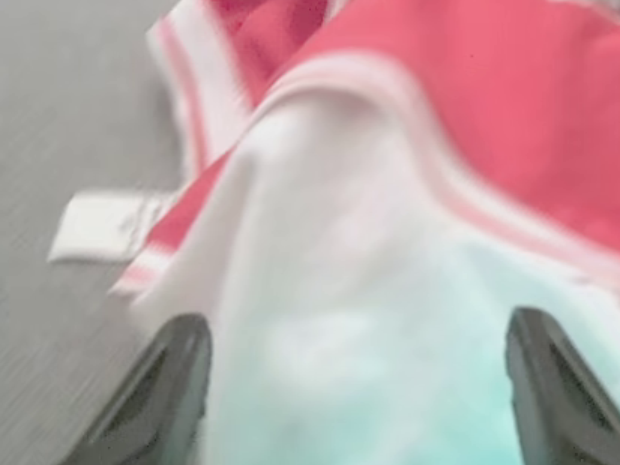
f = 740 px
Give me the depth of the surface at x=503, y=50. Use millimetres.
192mm.
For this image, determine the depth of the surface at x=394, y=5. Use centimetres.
19.3cm.
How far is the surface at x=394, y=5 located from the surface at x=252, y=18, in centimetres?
7.2cm.
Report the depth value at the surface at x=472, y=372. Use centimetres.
13.3cm.
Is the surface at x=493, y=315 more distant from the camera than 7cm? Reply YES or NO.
YES.
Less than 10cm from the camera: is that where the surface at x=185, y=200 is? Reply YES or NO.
NO.
